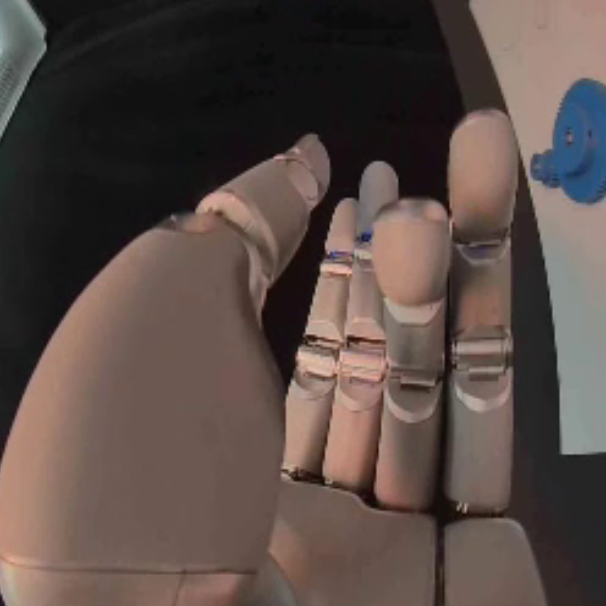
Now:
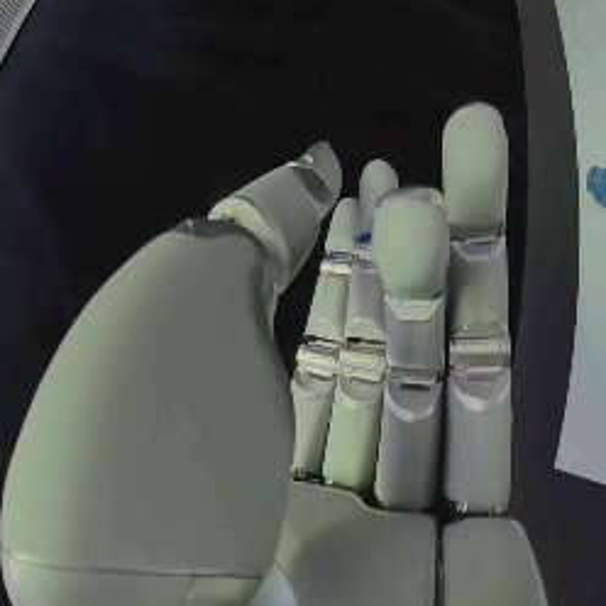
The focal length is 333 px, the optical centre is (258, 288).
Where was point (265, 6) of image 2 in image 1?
[217, 97]
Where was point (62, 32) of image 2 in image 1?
[32, 156]
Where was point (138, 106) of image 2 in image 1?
[110, 216]
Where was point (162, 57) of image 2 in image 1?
[128, 165]
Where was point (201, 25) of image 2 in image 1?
[161, 128]
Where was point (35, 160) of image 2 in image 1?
[18, 283]
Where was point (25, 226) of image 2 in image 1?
[14, 349]
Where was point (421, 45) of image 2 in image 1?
[366, 96]
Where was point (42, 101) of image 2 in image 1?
[19, 225]
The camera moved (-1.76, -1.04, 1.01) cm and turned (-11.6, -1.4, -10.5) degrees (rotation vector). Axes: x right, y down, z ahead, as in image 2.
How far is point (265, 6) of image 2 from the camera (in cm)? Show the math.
Same point in image 1: (217, 97)
Lens distortion: too large to triangulate
Estimated depth ~ 76.4 cm
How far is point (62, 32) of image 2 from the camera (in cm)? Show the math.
Same point in image 1: (32, 156)
Lens distortion: too large to triangulate
Estimated depth ~ 97.1 cm
